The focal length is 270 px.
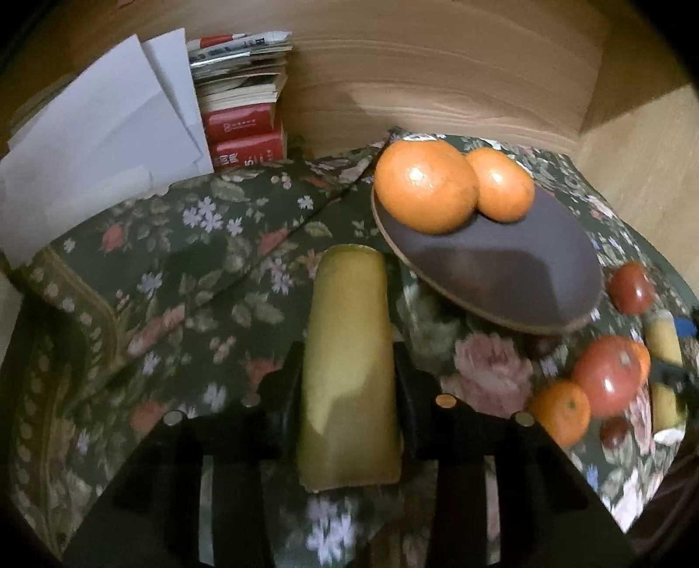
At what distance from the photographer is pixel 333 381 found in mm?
82

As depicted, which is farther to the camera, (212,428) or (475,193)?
(475,193)

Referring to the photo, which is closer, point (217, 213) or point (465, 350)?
point (465, 350)

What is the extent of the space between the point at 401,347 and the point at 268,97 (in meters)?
0.20

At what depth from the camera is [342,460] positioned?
62 mm

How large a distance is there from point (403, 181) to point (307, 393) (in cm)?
11.6

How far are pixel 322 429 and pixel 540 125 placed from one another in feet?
1.62

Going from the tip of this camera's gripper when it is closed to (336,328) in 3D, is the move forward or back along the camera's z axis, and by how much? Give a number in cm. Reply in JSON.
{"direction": "back", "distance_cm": 3.3}

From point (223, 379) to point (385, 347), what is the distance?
0.247 ft

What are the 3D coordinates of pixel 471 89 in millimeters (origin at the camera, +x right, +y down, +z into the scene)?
(161, -254, 259)

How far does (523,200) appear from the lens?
0.15 metres

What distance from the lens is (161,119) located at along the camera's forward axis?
0.428 feet

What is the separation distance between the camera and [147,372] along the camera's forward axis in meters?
0.10

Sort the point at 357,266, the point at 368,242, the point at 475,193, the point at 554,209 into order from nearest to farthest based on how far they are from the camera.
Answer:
the point at 357,266 → the point at 475,193 → the point at 368,242 → the point at 554,209

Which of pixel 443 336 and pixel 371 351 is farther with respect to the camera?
pixel 443 336

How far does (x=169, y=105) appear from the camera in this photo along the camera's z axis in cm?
12.6

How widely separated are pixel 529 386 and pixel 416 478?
0.08 meters

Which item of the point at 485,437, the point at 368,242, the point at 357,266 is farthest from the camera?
the point at 368,242

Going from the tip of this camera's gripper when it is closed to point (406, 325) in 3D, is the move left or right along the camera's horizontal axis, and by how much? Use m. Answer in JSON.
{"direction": "right", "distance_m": 0.030}

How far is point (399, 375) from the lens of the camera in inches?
3.52

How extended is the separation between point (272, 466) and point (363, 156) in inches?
9.90

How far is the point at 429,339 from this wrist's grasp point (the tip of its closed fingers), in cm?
4.2

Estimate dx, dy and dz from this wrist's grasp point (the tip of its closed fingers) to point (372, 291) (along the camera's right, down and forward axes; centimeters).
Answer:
(1.0, -3.1, -1.8)

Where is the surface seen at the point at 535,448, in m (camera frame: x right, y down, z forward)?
(0.050, 0.045, 0.048)

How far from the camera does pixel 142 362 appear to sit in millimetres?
107

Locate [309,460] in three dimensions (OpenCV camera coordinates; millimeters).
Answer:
(-11, 50, 63)

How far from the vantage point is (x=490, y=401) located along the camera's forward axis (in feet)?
0.36
